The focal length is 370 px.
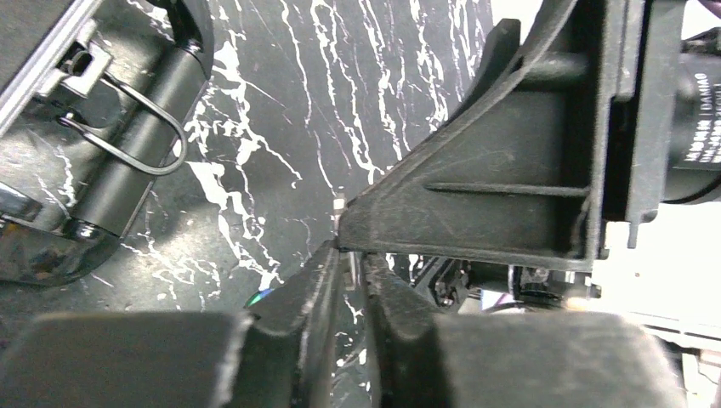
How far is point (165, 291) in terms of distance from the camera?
0.188 m

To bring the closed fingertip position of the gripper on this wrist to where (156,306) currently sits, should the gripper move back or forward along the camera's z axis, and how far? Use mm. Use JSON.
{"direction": "forward", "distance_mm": 35}

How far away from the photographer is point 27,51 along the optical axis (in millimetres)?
105

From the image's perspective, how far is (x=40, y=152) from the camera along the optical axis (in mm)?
147

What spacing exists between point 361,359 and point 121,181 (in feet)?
0.813

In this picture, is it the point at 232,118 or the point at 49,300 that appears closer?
the point at 49,300

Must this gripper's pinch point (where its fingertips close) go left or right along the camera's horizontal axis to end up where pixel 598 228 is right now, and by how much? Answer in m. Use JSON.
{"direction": "right", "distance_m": 0.077}

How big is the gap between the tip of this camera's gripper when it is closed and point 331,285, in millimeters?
45

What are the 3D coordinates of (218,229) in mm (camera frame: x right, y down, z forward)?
(-78, 12, 211)

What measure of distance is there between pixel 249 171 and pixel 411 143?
0.199 metres

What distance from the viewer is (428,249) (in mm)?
124

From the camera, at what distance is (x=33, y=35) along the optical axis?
10.6 cm

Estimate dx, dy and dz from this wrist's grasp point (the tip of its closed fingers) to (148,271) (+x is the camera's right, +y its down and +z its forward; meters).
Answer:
(-0.100, 0.014, 0.032)

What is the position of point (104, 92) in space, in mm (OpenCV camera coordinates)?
(-96, -45, 140)

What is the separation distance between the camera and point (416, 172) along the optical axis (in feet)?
0.407

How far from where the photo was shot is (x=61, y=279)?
136 mm

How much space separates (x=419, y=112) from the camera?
0.386 metres

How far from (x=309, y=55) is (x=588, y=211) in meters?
0.214

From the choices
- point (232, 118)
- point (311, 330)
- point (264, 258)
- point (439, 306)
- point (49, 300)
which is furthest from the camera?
point (439, 306)

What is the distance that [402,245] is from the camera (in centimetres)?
12.5

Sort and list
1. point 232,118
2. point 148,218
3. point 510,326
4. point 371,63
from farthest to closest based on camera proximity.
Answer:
point 371,63, point 232,118, point 148,218, point 510,326

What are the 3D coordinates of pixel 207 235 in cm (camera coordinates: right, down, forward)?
(-8.2, 1.6, 20.6)

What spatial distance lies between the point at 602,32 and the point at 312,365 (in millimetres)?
118

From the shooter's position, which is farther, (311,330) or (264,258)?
(264,258)

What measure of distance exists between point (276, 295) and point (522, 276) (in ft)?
1.317

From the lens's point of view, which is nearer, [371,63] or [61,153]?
[61,153]

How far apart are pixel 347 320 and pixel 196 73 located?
0.216 meters
